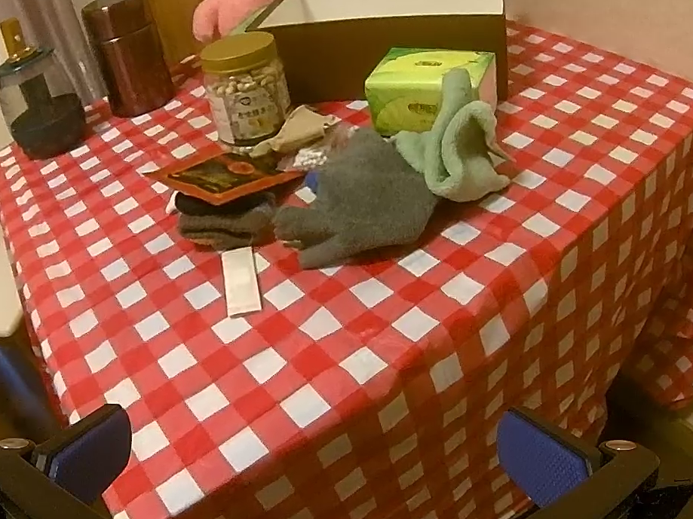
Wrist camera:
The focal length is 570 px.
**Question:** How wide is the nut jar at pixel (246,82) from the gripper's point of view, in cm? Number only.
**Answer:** 9.5

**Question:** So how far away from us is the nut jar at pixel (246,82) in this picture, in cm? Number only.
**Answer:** 62.2

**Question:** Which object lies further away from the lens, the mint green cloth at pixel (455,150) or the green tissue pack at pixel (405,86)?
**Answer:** green tissue pack

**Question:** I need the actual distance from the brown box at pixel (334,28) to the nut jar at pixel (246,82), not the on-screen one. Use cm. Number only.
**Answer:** 14.6

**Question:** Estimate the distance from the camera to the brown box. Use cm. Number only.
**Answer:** 66.8

